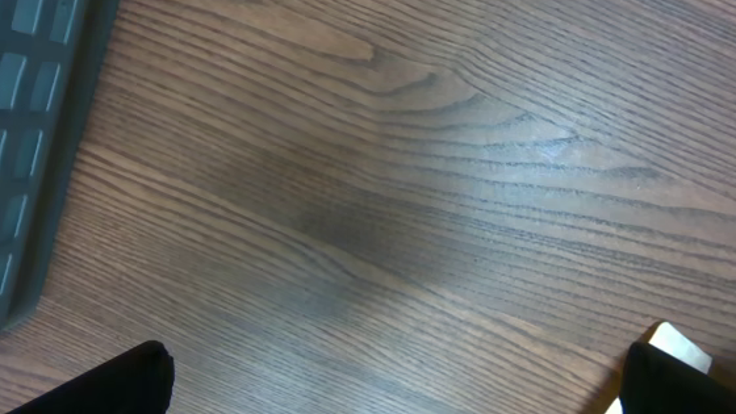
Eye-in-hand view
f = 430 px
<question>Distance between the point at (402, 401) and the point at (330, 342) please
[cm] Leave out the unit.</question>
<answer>6.4</answer>
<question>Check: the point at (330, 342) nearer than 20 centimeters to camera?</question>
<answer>No.</answer>
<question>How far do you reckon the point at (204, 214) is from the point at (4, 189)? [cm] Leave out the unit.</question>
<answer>9.8</answer>
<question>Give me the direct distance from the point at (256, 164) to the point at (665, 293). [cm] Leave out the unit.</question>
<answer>27.1</answer>
